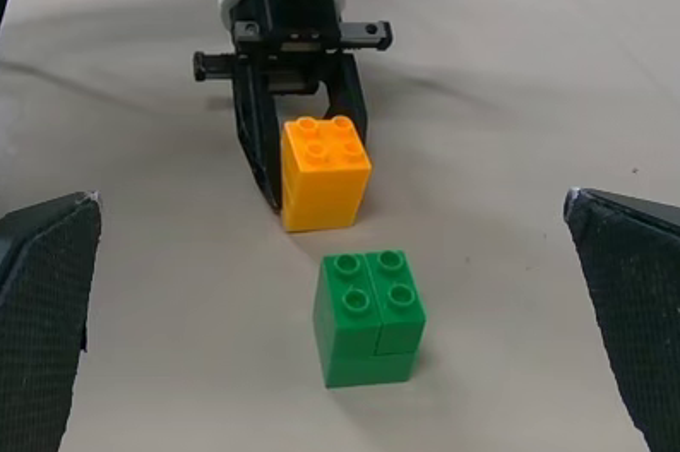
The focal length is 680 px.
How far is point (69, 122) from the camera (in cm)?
34.6
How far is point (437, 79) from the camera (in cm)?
38.8
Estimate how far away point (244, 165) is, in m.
0.327
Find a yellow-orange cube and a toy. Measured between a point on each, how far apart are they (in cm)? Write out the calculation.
Yellow-orange cube: pixel (326, 165), depth ~ 27.4 cm
Toy: pixel (369, 307), depth ~ 22.2 cm
Offset in the image plane ~ 4.6 cm
Depth offset = 27.4 - 22.2 = 5.2 cm
Straight-line distance = sqrt(offset in the image plane**2 + depth offset**2) = sqrt(4.6**2 + 5.2**2) = 6.9 cm
